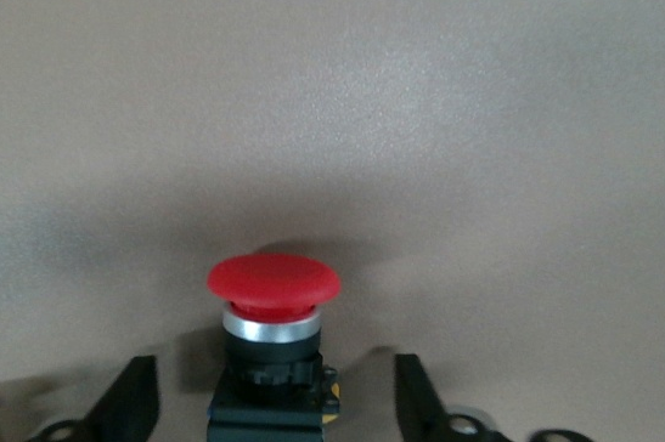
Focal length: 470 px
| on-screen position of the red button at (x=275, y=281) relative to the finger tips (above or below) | above |
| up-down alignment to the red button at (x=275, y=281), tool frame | up 0.038 m |
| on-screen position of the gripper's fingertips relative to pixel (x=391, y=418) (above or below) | above |
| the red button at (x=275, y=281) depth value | 0.141 m |
